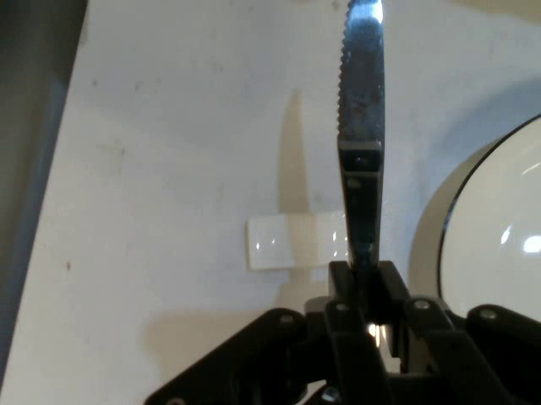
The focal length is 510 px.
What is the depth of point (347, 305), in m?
0.14
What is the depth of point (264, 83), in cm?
32.0
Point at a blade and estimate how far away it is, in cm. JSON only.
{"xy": [361, 103], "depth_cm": 13.8}
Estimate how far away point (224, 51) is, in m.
0.33
